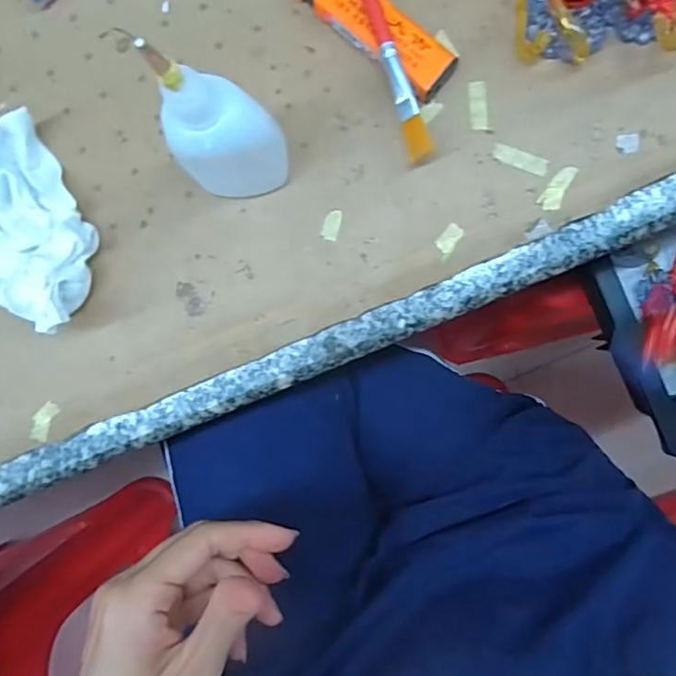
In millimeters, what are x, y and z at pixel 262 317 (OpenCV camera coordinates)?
(-36, -10, 266)

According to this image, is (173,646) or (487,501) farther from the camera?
(487,501)

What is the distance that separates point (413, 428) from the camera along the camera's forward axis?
399 millimetres

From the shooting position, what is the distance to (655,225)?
0.26 m

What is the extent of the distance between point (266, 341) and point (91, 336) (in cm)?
8.4

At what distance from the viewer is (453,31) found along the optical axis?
0.842ft

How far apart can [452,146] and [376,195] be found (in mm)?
42

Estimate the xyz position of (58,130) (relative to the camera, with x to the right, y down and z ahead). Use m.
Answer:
(-0.132, -0.098, 0.276)

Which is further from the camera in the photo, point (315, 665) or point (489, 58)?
point (315, 665)

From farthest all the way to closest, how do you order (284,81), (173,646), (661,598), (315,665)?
(315,665) → (661,598) → (284,81) → (173,646)

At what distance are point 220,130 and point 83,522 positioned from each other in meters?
0.91

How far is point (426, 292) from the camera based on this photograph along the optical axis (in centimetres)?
26.7

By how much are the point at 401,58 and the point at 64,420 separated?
0.771 ft

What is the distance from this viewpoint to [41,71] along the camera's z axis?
28.0 cm

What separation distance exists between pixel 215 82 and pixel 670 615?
35.6cm

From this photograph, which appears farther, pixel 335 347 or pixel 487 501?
pixel 487 501

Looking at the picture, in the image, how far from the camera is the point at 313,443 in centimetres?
38.3

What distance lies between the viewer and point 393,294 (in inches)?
10.32

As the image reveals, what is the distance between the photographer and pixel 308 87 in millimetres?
264

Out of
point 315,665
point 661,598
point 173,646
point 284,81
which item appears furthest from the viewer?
point 315,665

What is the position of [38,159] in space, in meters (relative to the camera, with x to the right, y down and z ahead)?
(-0.141, -0.084, 0.275)

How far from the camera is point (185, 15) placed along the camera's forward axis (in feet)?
0.90

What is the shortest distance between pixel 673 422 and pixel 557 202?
0.25 meters
